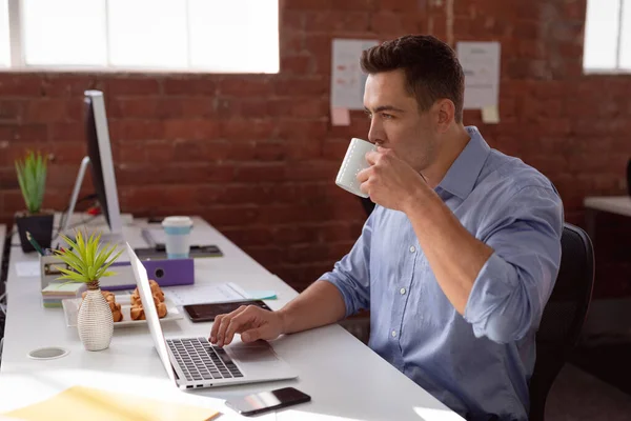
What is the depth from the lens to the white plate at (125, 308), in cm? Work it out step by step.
Edge pixels: (63, 315), (180, 310)
Physical size across the line of sight: about 25.4 cm
Size in pixels = sqrt((180 - 63)^2 + (315 - 310)^2) = 117 px
Focal length: about 760 px
Distance = focal length * physical size / size in pixels = 760 * 25.4 / 117 = 165.0 cm
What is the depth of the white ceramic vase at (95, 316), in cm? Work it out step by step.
Edge pixels: (95, 281), (95, 351)
Physical size across the line of sight: about 13.4 cm
Size in pixels = 351 - 281 = 70 px
Distance = focal length * physical size / size in pixels = 760 * 13.4 / 70 = 145.5 cm
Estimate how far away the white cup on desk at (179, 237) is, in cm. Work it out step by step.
Edge pixels: (177, 216), (177, 258)
Physical size across the line of sight: about 12.8 cm
Size in pixels = 258 - 216 = 42 px
Distance = focal length * physical size / size in pixels = 760 * 12.8 / 42 = 231.6 cm
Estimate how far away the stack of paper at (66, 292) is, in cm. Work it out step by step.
Edge pixels: (41, 289), (85, 289)
Physical size across the line of sight: about 10.2 cm
Size in pixels = 85 - 41 = 44 px
Distance = focal length * physical size / size in pixels = 760 * 10.2 / 44 = 176.2 cm
